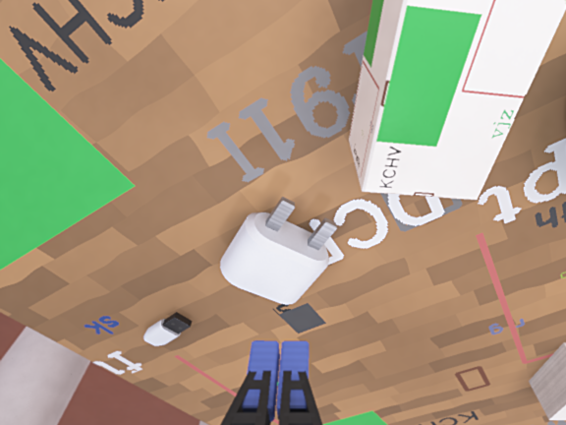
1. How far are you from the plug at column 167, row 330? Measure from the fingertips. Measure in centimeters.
12.8
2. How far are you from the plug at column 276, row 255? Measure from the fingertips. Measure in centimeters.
4.8
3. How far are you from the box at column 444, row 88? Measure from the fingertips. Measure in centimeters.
9.1
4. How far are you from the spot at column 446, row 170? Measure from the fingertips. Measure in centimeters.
7.7
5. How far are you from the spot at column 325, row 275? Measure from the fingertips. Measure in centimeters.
8.5
